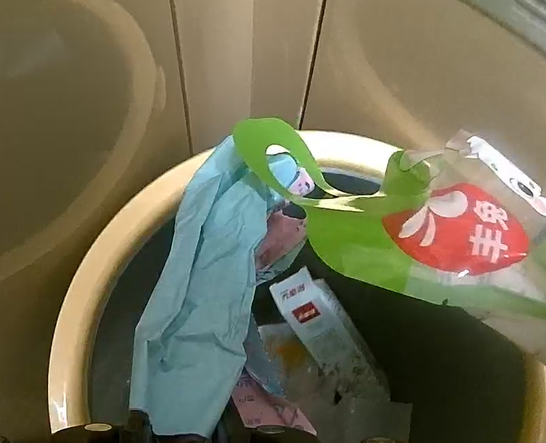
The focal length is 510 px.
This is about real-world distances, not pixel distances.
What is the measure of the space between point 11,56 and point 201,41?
0.128 meters

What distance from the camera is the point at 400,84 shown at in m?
0.287

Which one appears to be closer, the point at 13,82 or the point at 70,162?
the point at 13,82

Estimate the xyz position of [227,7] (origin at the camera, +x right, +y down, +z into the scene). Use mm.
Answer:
(-21, -119, 261)

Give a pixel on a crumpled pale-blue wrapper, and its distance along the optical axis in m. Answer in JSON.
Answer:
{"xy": [198, 300], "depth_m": 0.145}

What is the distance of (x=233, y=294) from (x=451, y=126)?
20.1 centimetres

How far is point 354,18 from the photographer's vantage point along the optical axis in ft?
0.874

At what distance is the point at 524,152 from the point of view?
10.39 inches

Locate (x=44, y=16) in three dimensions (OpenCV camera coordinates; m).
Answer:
(-0.074, -0.073, 0.149)

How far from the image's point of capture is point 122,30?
193mm

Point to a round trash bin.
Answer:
(80, 307)

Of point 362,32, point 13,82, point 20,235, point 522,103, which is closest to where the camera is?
point 13,82

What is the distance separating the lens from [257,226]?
163mm

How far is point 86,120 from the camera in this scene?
20.5cm

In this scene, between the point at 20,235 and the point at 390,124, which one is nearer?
the point at 20,235

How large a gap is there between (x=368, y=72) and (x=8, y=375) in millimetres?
279

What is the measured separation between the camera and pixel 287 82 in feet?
1.119

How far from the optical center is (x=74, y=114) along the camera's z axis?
195 millimetres

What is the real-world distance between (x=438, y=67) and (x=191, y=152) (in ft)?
0.536
